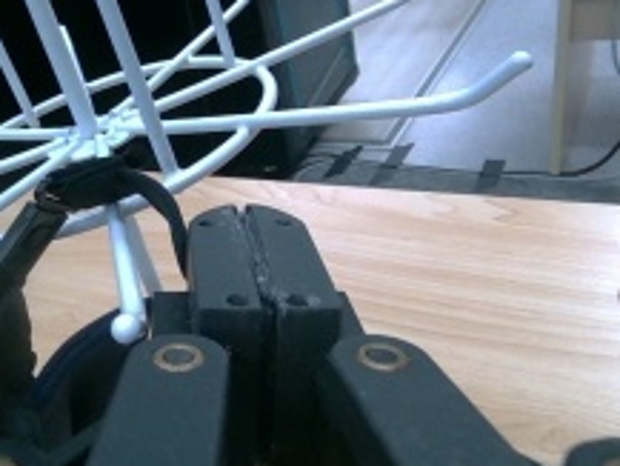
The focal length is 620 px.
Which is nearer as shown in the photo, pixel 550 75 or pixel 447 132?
pixel 447 132

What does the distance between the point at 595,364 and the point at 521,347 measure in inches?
1.29

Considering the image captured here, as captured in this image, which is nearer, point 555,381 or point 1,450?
point 1,450

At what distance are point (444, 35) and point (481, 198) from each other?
2047mm

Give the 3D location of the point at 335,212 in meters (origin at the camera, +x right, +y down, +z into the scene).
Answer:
(0.016, -0.015, 0.467)

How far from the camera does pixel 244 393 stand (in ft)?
0.272

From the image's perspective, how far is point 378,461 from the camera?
62 millimetres

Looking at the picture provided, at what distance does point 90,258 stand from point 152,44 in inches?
38.37

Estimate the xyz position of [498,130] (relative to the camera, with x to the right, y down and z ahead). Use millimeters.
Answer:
(488, -275, 1775)

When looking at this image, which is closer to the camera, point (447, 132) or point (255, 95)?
point (255, 95)

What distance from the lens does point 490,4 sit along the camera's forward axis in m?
2.516

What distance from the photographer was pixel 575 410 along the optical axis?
0.312 metres

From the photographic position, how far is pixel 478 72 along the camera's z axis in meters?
2.063

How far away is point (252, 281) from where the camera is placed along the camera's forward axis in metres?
0.089

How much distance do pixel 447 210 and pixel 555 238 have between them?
7.0 centimetres

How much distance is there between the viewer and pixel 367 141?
6.082ft

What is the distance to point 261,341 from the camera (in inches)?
3.26

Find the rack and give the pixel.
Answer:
(90, 144)
